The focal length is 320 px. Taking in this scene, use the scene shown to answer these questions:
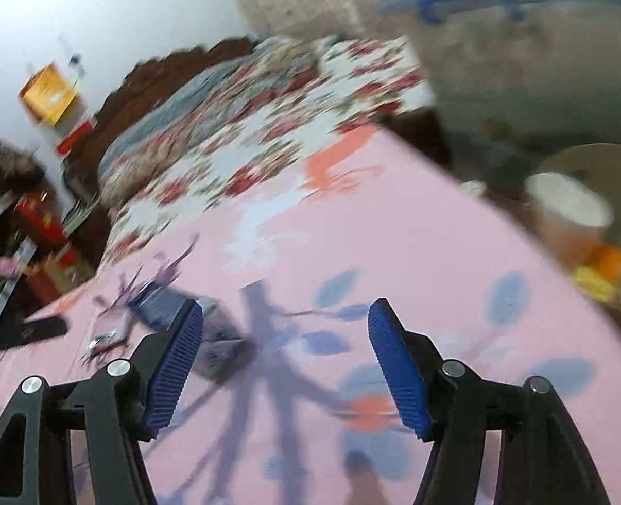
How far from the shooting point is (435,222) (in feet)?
0.83

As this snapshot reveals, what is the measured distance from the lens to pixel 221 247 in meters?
0.40

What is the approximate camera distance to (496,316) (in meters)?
0.17

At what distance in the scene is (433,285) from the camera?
21.2 cm

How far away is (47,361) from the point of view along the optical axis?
1.174ft

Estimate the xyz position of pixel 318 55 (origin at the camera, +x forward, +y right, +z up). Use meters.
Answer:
(1.358, 0.057, 0.972)

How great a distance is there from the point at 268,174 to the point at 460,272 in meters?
0.56

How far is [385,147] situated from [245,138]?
79.0 cm

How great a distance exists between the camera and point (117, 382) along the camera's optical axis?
0.215 ft

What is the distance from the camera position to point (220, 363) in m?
0.23

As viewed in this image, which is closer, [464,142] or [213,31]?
[464,142]

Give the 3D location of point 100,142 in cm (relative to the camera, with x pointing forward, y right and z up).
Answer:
(183.0, -151.8, 78.2)

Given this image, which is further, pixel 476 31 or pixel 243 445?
pixel 476 31

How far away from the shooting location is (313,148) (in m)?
0.69

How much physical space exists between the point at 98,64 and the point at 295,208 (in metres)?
2.35

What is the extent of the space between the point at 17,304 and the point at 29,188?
908mm

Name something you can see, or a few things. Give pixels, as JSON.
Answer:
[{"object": "bin", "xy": [614, 229]}]

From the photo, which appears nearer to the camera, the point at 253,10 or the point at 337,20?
the point at 337,20
